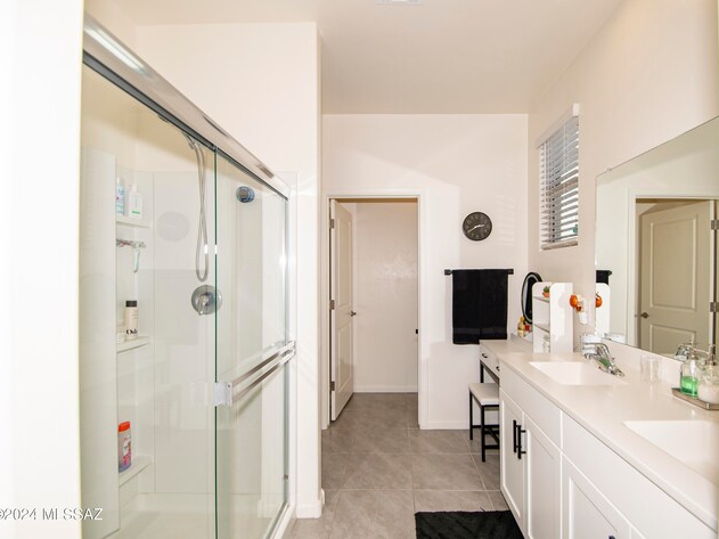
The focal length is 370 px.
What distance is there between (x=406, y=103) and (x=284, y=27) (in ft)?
4.00

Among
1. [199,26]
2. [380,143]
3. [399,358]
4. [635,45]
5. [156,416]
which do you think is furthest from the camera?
[399,358]

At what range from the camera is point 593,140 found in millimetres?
2159

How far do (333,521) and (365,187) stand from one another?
2396mm

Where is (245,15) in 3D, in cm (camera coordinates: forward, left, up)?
(204, 62, 139)

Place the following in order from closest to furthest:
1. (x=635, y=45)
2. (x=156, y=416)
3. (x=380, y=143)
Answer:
(x=156, y=416), (x=635, y=45), (x=380, y=143)

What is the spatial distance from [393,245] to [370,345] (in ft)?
3.89

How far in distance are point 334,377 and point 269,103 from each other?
2.33 m

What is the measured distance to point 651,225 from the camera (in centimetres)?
165

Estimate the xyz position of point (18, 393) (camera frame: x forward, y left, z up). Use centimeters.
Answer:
(55, 51, -18)

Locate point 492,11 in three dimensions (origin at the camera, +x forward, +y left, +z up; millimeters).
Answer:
(1975, -703, 1359)

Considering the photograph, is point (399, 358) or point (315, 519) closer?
point (315, 519)

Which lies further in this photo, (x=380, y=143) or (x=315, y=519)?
(x=380, y=143)

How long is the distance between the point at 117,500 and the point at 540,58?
3162 mm

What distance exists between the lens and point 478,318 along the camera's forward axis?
3085 mm

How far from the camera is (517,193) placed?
3202mm

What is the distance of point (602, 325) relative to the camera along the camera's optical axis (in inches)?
79.4

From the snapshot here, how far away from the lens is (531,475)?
166 centimetres

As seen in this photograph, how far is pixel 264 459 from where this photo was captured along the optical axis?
178cm

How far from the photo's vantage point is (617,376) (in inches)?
67.8

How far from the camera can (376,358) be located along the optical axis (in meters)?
4.31

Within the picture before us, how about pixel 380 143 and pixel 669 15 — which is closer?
pixel 669 15

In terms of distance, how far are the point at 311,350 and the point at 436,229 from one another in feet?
5.45
